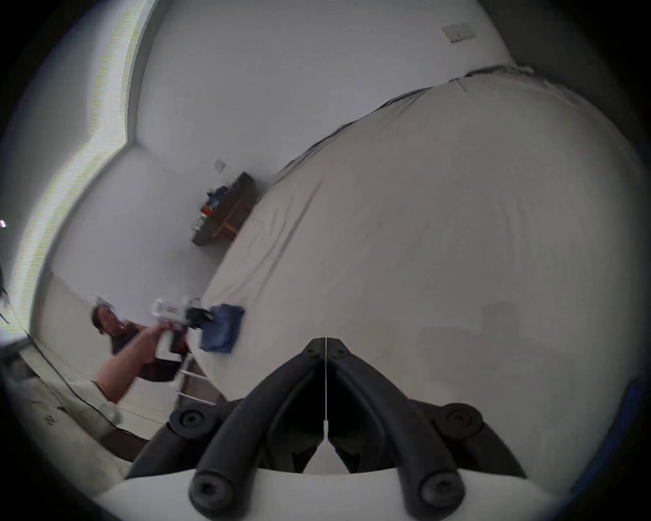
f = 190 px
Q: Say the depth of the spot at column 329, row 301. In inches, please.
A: I'd say 14.4 inches.
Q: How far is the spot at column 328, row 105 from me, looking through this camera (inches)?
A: Close to 37.9 inches.
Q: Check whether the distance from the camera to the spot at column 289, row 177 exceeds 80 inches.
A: no
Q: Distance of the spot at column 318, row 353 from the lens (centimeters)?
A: Roughly 9.0 centimeters from the viewpoint.
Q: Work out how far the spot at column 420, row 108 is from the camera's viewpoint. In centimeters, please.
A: 57.6 centimeters.
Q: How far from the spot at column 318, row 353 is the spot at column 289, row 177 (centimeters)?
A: Close to 122.4 centimeters.
